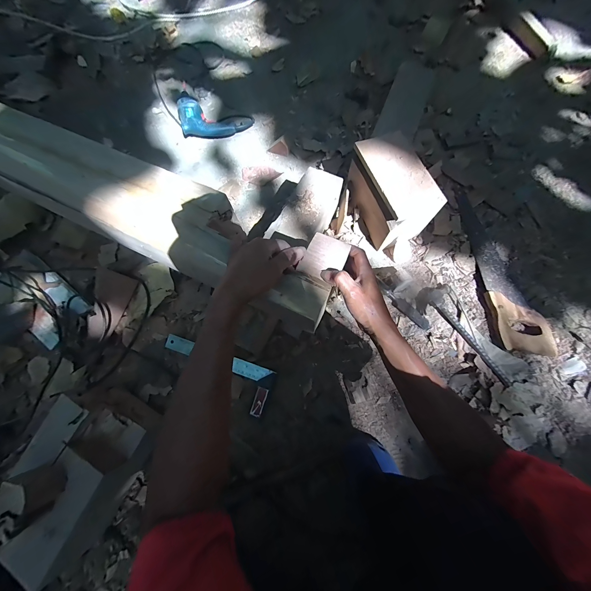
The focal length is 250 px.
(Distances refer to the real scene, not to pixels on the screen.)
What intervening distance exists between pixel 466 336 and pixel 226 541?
0.648m

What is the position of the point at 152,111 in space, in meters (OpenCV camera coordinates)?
(-0.518, -0.667, 0.903)

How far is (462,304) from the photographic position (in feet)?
2.175

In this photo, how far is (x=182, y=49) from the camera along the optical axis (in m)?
0.969

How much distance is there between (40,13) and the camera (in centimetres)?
107.1

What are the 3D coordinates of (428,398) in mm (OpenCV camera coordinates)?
(177, 137, 331)

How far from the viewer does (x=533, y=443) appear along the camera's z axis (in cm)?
55.2

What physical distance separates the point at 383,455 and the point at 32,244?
1.136 metres

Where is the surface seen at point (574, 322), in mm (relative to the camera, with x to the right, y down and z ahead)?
(707, 68, 631)

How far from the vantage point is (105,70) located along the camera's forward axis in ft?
3.181

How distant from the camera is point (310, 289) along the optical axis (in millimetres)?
374

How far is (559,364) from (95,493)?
103.1 cm

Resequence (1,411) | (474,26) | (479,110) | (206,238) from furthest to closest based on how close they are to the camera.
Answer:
(474,26)
(479,110)
(1,411)
(206,238)

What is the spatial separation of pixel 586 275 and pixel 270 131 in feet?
3.400

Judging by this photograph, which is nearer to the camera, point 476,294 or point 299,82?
point 476,294

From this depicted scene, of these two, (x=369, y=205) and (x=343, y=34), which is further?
(x=343, y=34)

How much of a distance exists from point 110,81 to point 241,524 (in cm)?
148.8

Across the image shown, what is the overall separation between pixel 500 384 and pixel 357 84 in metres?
1.062

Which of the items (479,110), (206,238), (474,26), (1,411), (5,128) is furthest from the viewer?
(474,26)

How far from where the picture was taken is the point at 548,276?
678mm

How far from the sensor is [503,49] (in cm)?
94.8

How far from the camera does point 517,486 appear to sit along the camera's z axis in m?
0.256
